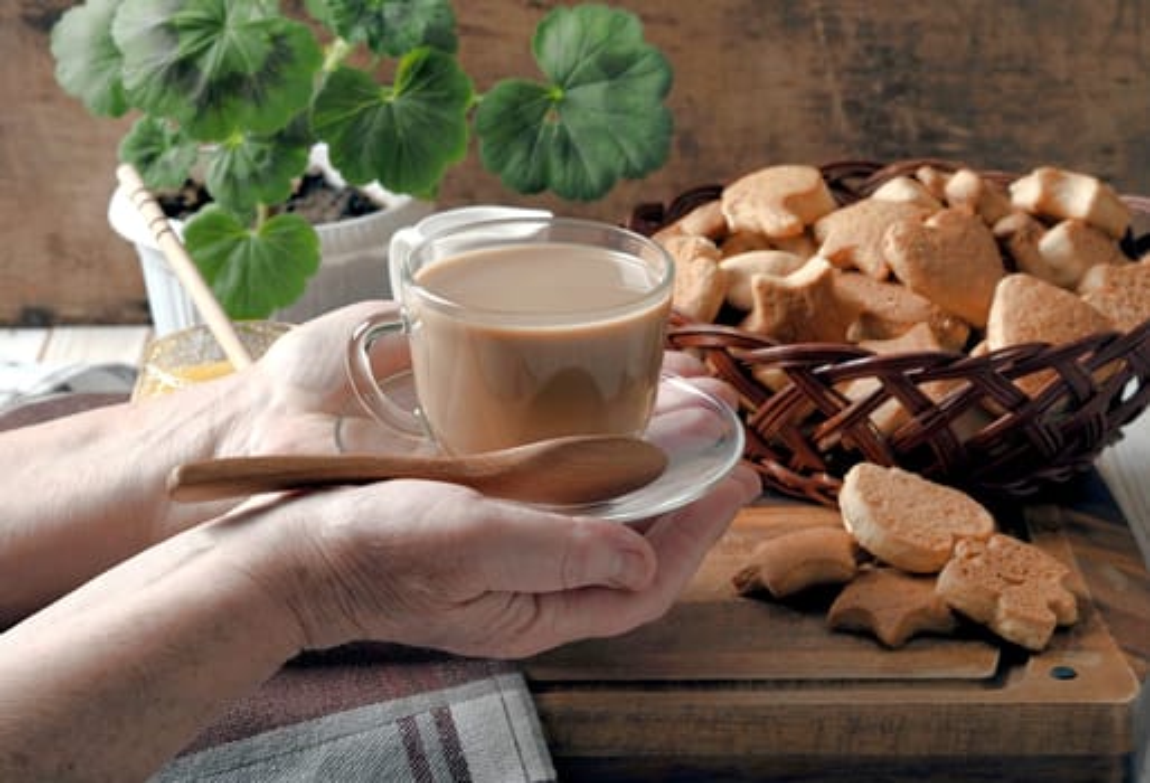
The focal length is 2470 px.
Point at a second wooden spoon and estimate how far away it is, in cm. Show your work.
Pixel: (477, 473)
Endpoints: (168, 477), (665, 464)
Size in the image = sqrt((665 - 168)^2 + (477 - 464)^2) = 497 px
Actual size ≈ 15.4 cm
Depth = focal length * actual size / size in the image = 2470 * 15.4 / 497 = 76.5 cm
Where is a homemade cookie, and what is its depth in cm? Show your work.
Pixel: (909, 517)
Endpoints: (840, 495), (985, 538)
Size in the image = sqrt((985 - 840)^2 + (538 - 495)^2) = 151 px
Actual size ≈ 5.3 cm
Depth = focal length * actual size / size in the image = 2470 * 5.3 / 151 = 86.7 cm
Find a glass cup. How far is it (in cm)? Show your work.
Pixel: (522, 334)
Endpoints: (350, 374), (670, 298)
Size in the image = sqrt((670 - 350)^2 + (374 - 298)^2) = 329 px
Actual size ≈ 10.5 cm
Depth = focal length * actual size / size in the image = 2470 * 10.5 / 329 = 78.8 cm
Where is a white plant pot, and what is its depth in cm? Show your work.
Pixel: (321, 294)
Endpoints: (144, 271), (430, 213)
Size in the image = sqrt((430 - 144)^2 + (271 - 213)^2) = 292 px
Actual size ≈ 13.1 cm
Depth = focal length * actual size / size in the image = 2470 * 13.1 / 292 = 110.8 cm
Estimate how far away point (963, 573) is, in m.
0.844
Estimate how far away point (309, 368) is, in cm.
86.4
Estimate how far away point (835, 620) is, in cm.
84.6
